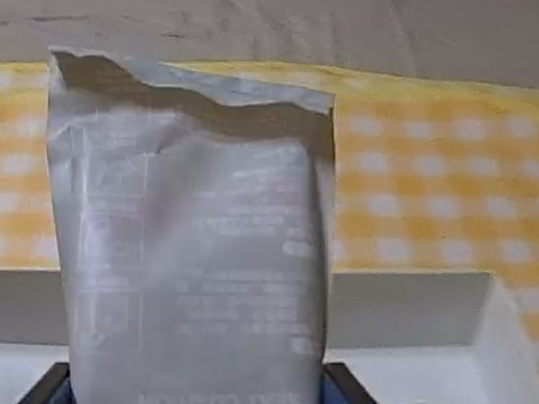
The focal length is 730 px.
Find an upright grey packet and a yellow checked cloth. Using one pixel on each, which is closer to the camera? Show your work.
Upright grey packet: pixel (195, 303), depth ≈ 12.6 cm
Yellow checked cloth: pixel (534, 184), depth ≈ 45.6 cm
Compare the depths: 12.6 < 45.6
Answer: upright grey packet
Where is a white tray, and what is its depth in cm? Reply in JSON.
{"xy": [509, 332], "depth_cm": 30.7}
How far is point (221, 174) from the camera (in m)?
0.129
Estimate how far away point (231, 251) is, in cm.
12.7
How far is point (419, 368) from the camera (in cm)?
34.3
